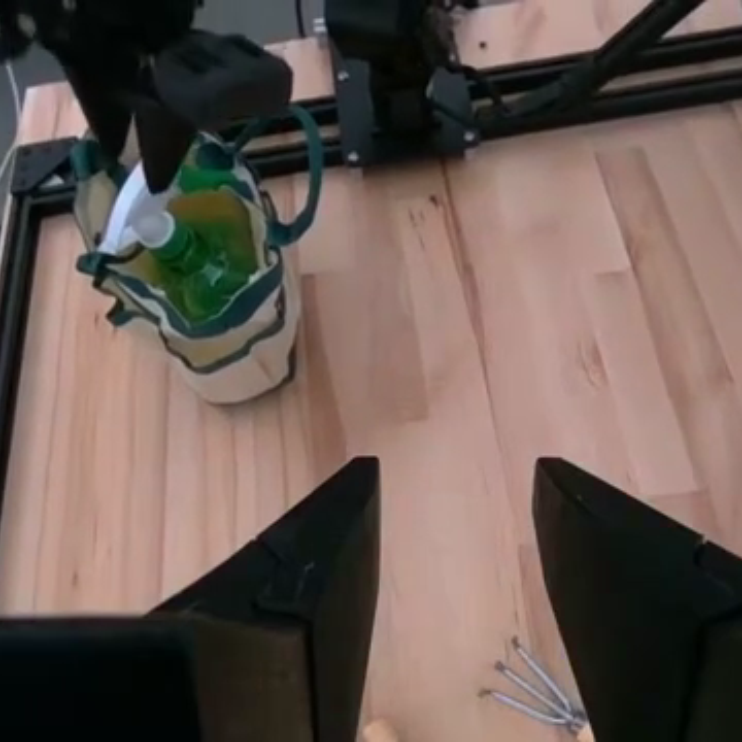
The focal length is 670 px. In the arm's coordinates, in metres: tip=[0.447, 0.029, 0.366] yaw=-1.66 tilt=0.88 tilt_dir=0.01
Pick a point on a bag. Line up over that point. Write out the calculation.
Bag: at (233, 349)
Spot straight below the gripper: (489, 691)
Offset right in the image ≈ -0.149 m
Offset up in the image ≈ 0.194 m
Image right, in the arm's axes = (cos(yaw), sin(yaw)) = (cos(-1.66), sin(-1.66)) = (-0.089, -0.996)
Image up, in the arm's axes = (-sin(yaw), cos(yaw)) = (0.996, -0.089)
Move = offset right * image right + offset up * image up = -0.149 * (-0.089, -0.996) + 0.194 * (0.996, -0.089) = (0.206, 0.131) m
New position = tip + move = (0.447, 0.029) + (0.206, 0.131) = (0.653, 0.160) m
Distance to move = sqrt(0.206^2 + 0.131^2) = 0.244 m
Already lined up (within 0.02 m)? 0.244 >= 0.02, so no
